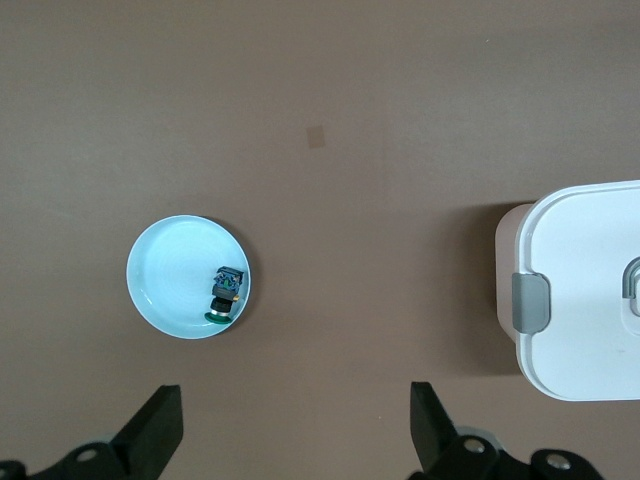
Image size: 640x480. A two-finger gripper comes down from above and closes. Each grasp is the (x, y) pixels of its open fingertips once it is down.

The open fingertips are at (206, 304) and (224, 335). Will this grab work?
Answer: Yes

